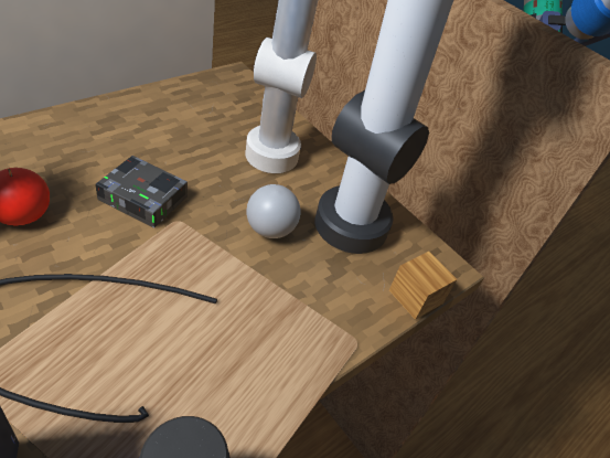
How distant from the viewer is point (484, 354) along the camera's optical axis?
67.61 inches

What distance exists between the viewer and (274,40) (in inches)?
25.75

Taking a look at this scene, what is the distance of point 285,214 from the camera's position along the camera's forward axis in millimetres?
642

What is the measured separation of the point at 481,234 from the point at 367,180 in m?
0.30

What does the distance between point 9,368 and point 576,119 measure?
67.8 cm

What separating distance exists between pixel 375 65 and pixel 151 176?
1.045 feet

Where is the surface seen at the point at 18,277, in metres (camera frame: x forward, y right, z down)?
(0.579, -0.302, 0.051)

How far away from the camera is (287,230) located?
0.65 meters

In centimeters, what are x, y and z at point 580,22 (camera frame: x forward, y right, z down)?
(75.9, 39.4, -29.5)

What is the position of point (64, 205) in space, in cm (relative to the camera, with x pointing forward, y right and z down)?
(66.7, -29.3, -2.9)

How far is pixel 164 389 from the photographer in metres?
0.53

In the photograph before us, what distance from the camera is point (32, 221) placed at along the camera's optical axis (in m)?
0.62

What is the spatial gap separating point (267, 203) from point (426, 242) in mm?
229

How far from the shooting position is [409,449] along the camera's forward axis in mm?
1469

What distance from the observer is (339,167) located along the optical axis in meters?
0.80

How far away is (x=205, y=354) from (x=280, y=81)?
0.34m

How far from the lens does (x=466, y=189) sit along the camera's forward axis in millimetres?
829
